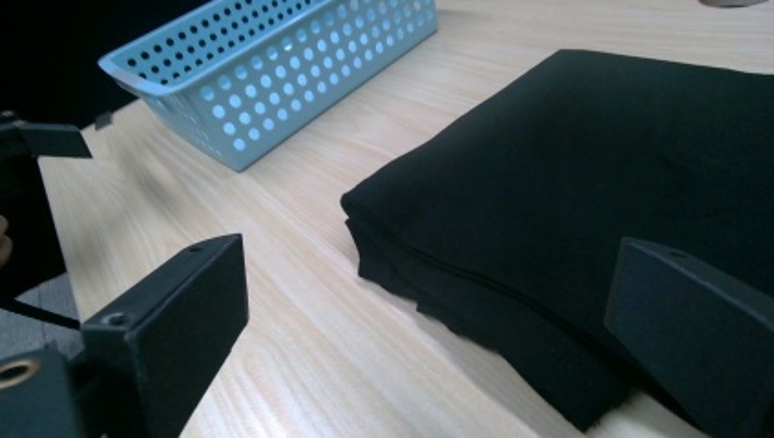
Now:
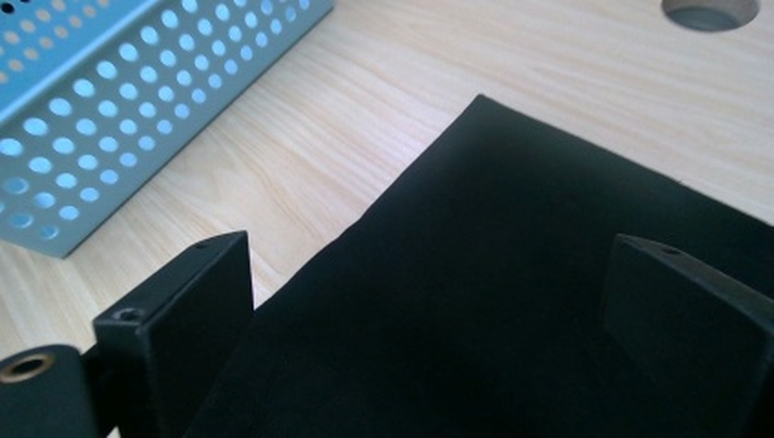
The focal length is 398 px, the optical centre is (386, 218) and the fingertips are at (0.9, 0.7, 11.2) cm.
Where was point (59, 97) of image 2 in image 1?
[257, 55]
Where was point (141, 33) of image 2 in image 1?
[310, 24]
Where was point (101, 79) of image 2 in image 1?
[282, 49]
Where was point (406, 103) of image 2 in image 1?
[501, 69]
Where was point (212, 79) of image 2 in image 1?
[356, 61]
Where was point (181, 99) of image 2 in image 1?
[335, 69]
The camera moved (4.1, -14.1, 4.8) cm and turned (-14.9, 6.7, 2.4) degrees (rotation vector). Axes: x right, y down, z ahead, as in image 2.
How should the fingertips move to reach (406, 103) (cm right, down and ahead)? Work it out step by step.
Same point in image 1: (501, 69)
Lens distortion: small
With the camera's turn undone = (501, 69) rotated by (14.9, -6.7, -2.4) degrees = (455, -63)
Disparity in y = -63 - 103 = -166 px
Pixels from centre = -63 - 218 = -281 px
Depth = (focal length * move down - pixels from centre * move ahead) / disparity = (398 * (-14.1) - (-281) * 4.8) / (-166) = (-5611.8 - (-1348.8)) / (-166) = -4263 / (-166) = 25.7 cm
Right of the camera = (x - centre x) * depth / focal length = (406 - 386) * 25.7 / 398 = 1.3 cm
Down from the camera = (y - centre y) * depth / focal length = (103 - 218) * 25.7 / 398 = -7.4 cm
From the fingertips = (right, down, depth) - fingertips = (1.3, -7.4, 25.7) - (0.9, 0.7, 11.2) = (0.4, -8.1, 14.5) cm
Between the fingers? no
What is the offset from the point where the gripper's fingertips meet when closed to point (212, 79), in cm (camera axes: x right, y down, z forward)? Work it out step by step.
Same point in image 1: (356, 61)
Lens distortion: small
With the camera's turn undone = (356, 61) rotated by (14.9, -6.7, -2.4) degrees = (290, -78)
Disparity in y = -78 - 79 = -157 px
Pixels from centre = -78 - 218 = -296 px
Depth = (focal length * move down - pixels from centre * move ahead) / disparity = (398 * (-14.1) - (-296) * 4.8) / (-157) = (-5611.8 - (-1420.8)) / (-157) = -4191 / (-157) = 26.7 cm
Right of the camera = (x - centre x) * depth / focal length = (212 - 386) * 26.7 / 398 = -11.7 cm
Down from the camera = (y - centre y) * depth / focal length = (79 - 218) * 26.7 / 398 = -9.3 cm
From the fingertips = (right, down, depth) - fingertips = (-11.7, -9.3, 26.7) - (0.9, 0.7, 11.2) = (-12.6, -10.0, 15.5) cm
Between the fingers? no
